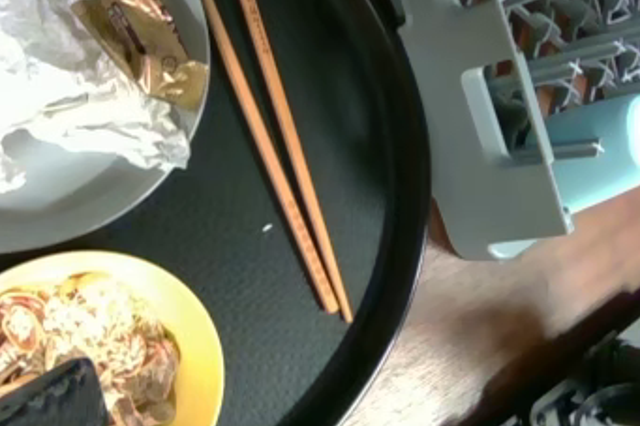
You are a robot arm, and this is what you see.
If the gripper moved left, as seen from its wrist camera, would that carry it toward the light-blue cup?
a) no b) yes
a)
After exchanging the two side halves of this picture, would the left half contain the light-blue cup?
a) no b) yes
b)
